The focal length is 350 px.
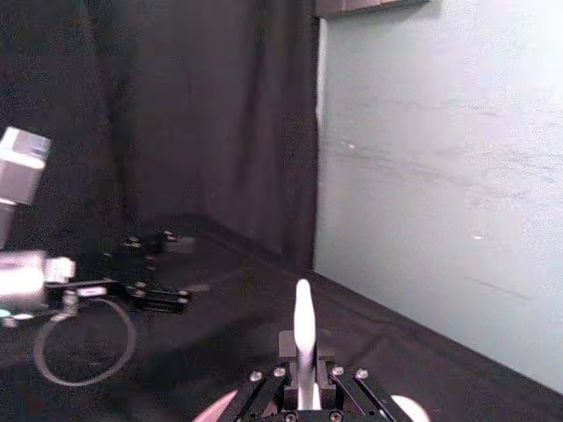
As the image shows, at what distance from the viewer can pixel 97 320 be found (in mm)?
446

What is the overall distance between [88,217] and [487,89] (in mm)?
803

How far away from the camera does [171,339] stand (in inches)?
16.67

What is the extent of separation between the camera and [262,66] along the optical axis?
78.9 cm

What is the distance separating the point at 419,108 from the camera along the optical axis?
697 millimetres

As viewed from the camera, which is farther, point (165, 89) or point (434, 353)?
point (165, 89)

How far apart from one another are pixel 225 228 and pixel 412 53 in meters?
0.526

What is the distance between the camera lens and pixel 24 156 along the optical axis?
240 mm

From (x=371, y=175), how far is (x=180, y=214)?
464mm

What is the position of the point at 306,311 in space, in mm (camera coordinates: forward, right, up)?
(151, 11, -43)

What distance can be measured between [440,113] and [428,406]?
52.8 cm

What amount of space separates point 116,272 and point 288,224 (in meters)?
0.618

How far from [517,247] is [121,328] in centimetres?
66.6

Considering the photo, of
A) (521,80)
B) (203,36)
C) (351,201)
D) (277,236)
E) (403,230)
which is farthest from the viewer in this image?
(277,236)

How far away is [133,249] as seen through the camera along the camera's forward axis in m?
0.376

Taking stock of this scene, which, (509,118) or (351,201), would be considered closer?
(509,118)

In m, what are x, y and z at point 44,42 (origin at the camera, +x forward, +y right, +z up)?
(0.580, -0.400, 0.286)

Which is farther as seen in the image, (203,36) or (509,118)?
(203,36)

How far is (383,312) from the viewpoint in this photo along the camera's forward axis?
0.493 meters

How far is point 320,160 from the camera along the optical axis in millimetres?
904

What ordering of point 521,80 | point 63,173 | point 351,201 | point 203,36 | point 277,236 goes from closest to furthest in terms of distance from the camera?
point 521,80, point 63,173, point 203,36, point 351,201, point 277,236

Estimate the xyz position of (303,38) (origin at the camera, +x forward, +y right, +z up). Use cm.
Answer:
(78.4, 5.2, 39.6)

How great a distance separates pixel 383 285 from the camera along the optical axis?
851 mm
